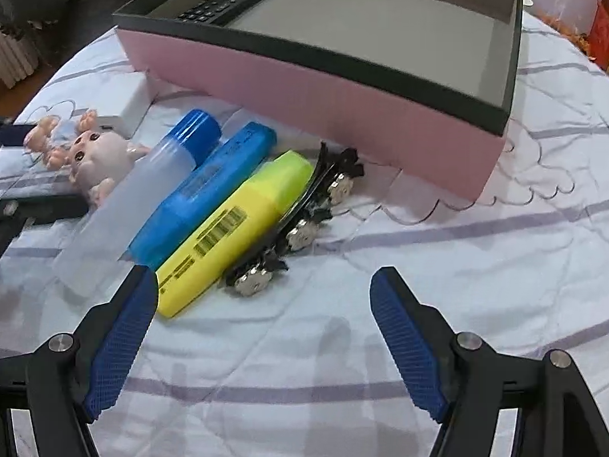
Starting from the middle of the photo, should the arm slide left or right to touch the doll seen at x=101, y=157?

Left

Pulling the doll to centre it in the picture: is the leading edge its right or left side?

Right

